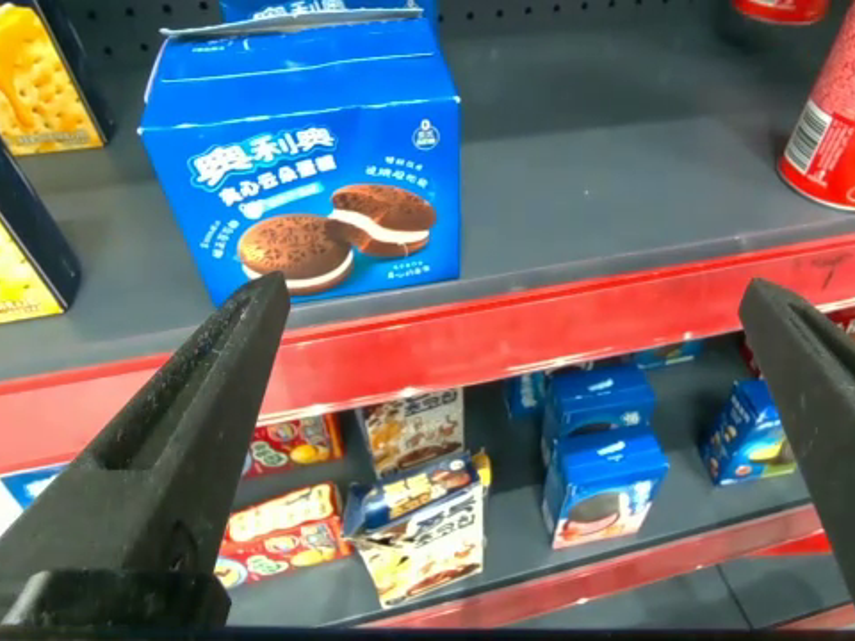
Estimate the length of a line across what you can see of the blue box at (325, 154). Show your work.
Actual size ≈ 10.8 cm
Edge pixels: (159, 175), (458, 138)
Size in the image = √((458 − 159)² + (175 − 138)²) = 301 px
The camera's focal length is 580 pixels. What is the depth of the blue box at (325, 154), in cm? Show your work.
Distance = focal length × actual size ÷ size in the image = 580 × 10.8 ÷ 301 = 20.8 cm
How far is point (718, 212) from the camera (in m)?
0.313
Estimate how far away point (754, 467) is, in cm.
64.0
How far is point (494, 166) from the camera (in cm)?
33.9
